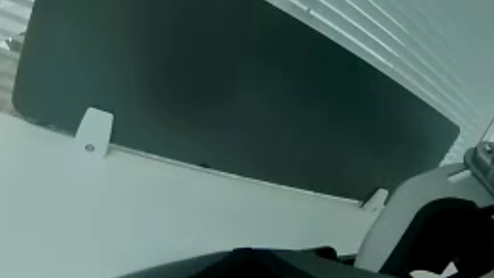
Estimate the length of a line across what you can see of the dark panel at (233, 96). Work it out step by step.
Real span ~ 23.2 cm
Opposite edges: (205, 166), (270, 5)
Span in pixels = sqrt((270 - 205)**2 + (166 - 5)**2) = 174 px
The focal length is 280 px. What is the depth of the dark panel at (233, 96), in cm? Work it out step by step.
Distance = focal length * real span / span in pixels = 280 * 23.2 / 174 = 37.3 cm
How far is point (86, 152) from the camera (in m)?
0.319
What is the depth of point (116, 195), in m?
0.291
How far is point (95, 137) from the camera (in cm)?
31.7
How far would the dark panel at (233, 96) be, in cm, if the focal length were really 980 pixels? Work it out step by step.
Distance = focal length * real span / span in pixels = 980 * 23.2 / 174 = 130.7 cm
